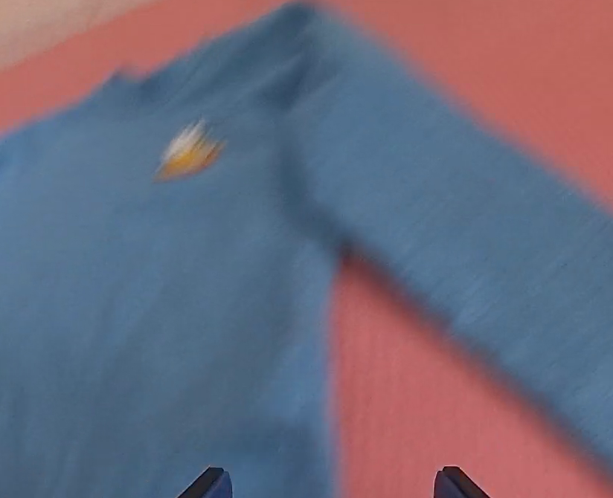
Q1. How far off is the shirt at pixel <117, 307> from whoever took this picture? Round it.
A1. 27 centimetres

Q2. The spot at <176, 179> — depth? Round it.
A2. 33 centimetres

Q3. Find the depth of the spot at <160, 76>. Round it.
A3. 41 centimetres

Q4. How much is the distance from the spot at <135, 436> to the shirt at pixel <117, 307>? Round it.
A4. 8 centimetres

Q5. How far do you reckon the spot at <186, 172> is from the spot at <470, 161>? Round it.
A5. 16 centimetres

Q6. Tell me the distance from the viewpoint to the spot at <470, 161>. Round it.
A6. 26 centimetres

Q7. The spot at <176, 179> is how far from the spot at <248, 363>? Round it.
A7. 15 centimetres

Q8. Depth of the spot at <135, 436> from the viewer? Round it.
A8. 22 centimetres

